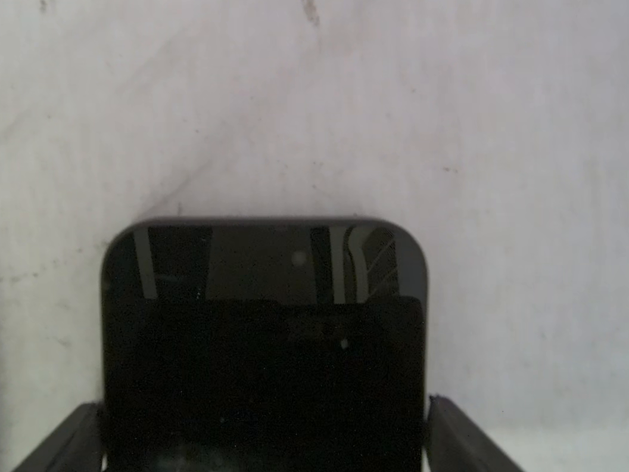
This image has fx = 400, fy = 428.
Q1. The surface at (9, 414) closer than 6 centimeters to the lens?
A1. no

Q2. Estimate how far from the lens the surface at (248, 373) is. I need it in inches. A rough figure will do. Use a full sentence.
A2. The surface at (248, 373) has a depth from the camera of 4 inches.

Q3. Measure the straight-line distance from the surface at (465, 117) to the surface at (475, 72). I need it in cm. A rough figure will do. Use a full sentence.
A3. A string stretched from the surface at (465, 117) to the surface at (475, 72) would measure 1 centimeter.

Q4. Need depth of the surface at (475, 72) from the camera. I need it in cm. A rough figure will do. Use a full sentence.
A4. The camera sees the surface at (475, 72) at a depth of 10 centimeters.

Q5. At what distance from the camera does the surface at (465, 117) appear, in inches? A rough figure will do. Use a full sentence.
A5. The surface at (465, 117) is at a depth of 4 inches.

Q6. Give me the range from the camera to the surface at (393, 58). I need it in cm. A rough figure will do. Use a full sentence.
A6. The surface at (393, 58) is at a depth of 9 centimeters.

